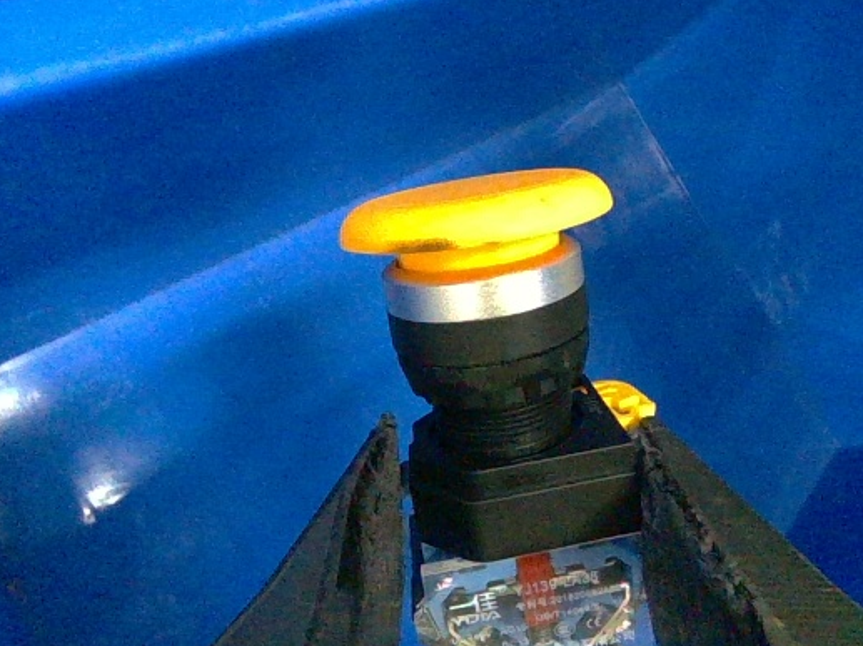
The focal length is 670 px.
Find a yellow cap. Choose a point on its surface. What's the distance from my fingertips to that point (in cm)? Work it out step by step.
Where the fingertips would meet: at (515, 444), depth ≈ 10.0 cm
Yellow cap: at (501, 219), depth ≈ 8.0 cm
Ahead = object depth - fingertip depth = 8.0 - 10.0 = -2.0 cm
Right of the fingertips ≈ -0.3 cm
Down from the fingertips ≈ -3.2 cm
Straight-line distance = sqrt(ahead^2 + right^2 + down^2) = sqrt((-2.0)^2 + (-0.3)^2 + (-3.2)^2) = 3.8 cm
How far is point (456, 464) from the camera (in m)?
0.091
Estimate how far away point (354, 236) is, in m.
0.085
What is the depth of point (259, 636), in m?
0.064
